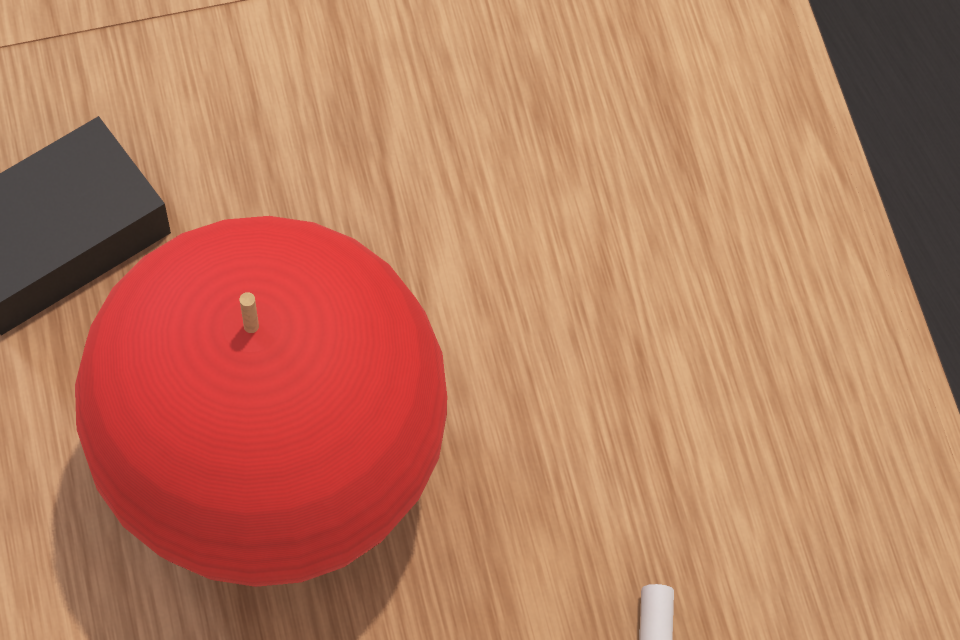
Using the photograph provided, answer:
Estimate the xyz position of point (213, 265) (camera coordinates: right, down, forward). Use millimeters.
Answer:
(-45, -9, 392)

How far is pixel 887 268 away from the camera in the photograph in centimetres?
46.0

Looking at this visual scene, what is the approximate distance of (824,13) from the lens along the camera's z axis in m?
2.213

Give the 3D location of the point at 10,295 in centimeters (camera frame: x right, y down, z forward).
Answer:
(-8.9, -0.5, 44.0)

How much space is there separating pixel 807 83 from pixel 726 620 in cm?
11.8

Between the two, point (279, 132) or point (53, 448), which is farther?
point (279, 132)

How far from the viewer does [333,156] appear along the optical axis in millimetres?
468

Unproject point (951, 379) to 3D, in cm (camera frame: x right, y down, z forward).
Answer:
(41.5, 5.2, 204.9)

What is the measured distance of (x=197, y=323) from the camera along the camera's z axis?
0.386 m

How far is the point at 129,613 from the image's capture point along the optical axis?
0.426 m

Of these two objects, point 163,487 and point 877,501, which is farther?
point 877,501

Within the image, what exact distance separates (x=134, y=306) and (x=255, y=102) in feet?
0.302

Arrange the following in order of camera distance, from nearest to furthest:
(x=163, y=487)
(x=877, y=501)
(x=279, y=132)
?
(x=163, y=487)
(x=877, y=501)
(x=279, y=132)

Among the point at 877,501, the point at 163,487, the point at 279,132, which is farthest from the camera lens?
the point at 279,132

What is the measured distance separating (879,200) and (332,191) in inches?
4.32

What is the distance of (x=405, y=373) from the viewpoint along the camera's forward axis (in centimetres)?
39.3

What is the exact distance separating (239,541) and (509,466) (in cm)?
6.9

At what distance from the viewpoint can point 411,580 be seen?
0.430 metres

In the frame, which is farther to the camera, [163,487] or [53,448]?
[53,448]

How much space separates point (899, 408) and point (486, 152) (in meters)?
0.097

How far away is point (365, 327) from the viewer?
0.390m

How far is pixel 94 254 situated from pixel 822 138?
148 mm

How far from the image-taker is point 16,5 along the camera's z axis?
48.2 centimetres
